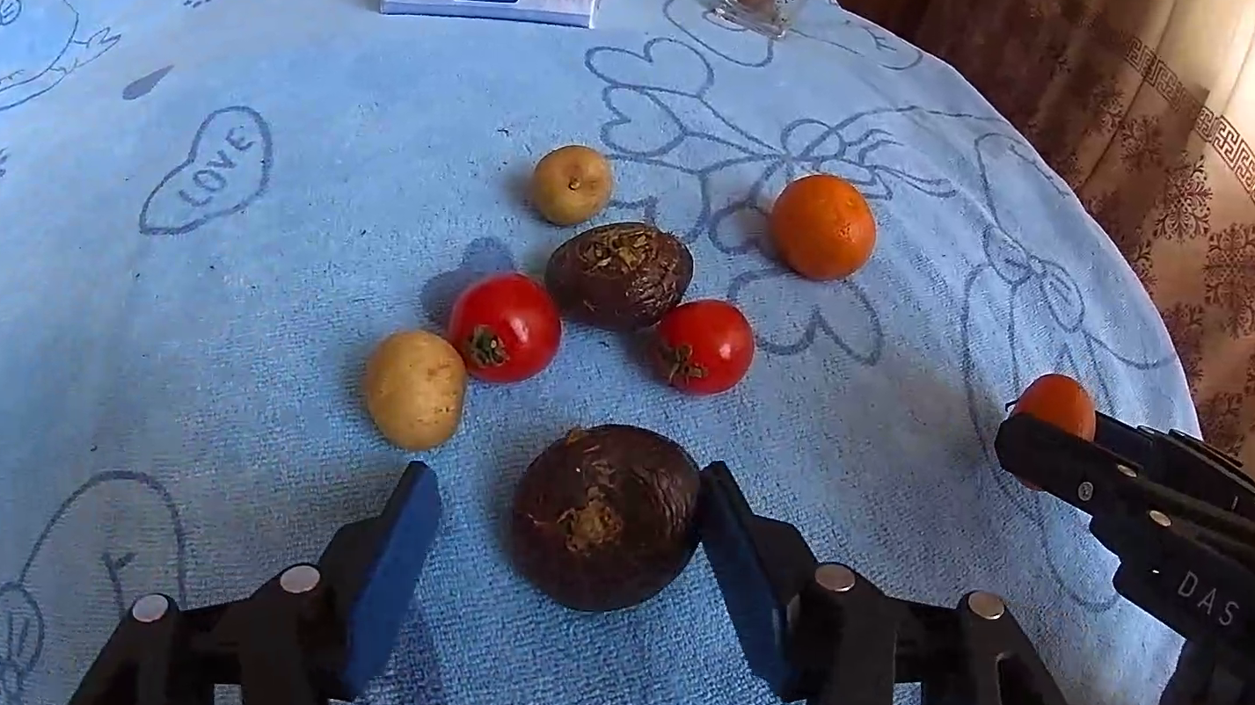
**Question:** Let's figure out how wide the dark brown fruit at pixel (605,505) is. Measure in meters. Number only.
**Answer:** 0.038

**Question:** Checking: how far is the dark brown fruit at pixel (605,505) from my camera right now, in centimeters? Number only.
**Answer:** 10.5

